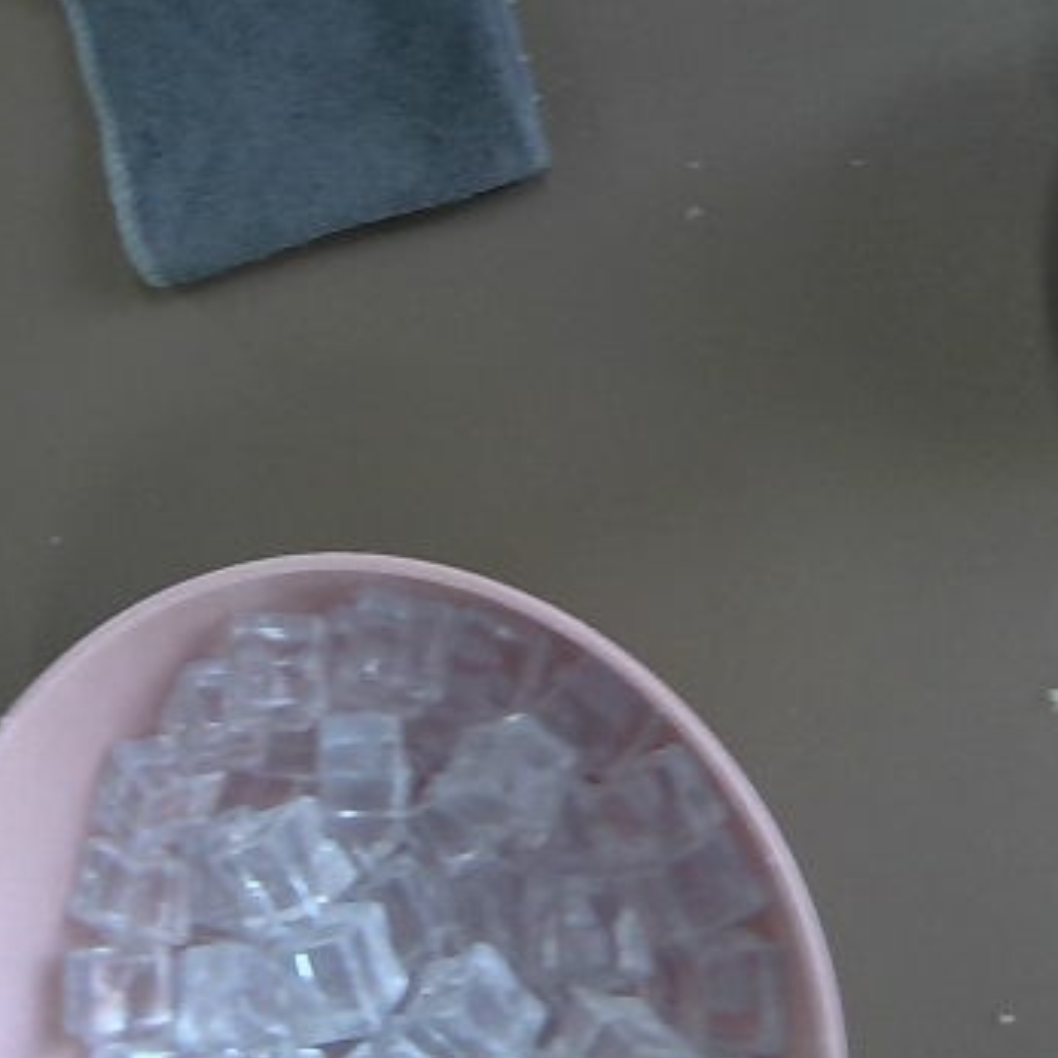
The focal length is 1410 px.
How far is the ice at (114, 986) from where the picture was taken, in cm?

roughly 34.7 centimeters

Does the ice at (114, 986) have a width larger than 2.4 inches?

no

